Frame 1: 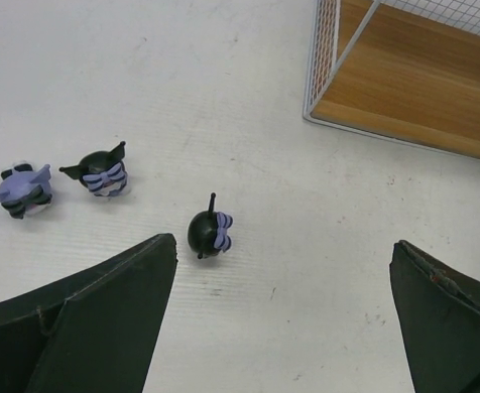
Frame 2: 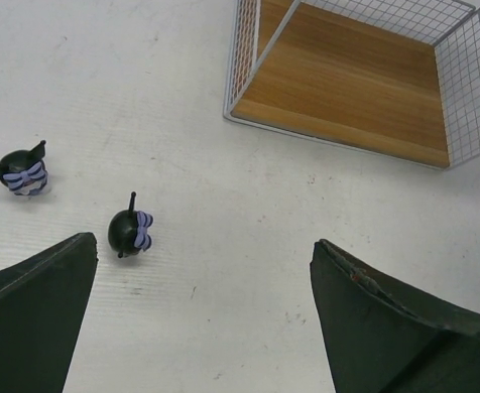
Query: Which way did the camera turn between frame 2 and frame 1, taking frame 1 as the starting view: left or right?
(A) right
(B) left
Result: A
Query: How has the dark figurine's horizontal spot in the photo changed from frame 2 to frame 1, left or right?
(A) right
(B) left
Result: A
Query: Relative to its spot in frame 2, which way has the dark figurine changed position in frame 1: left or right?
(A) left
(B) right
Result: B
